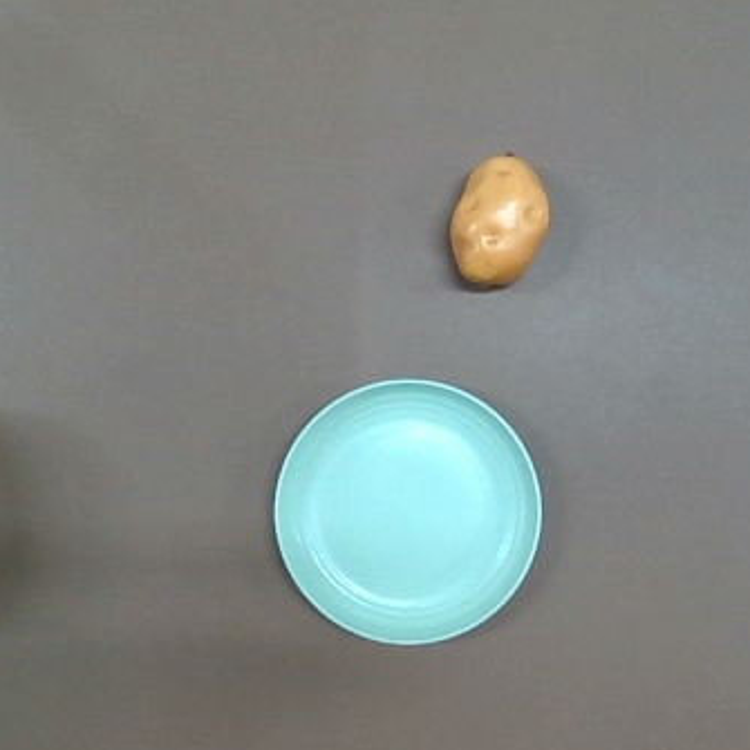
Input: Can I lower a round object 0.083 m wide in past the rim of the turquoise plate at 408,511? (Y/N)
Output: Y.
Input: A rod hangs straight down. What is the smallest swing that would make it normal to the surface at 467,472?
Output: 4 degrees.
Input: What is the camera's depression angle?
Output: 85 degrees.
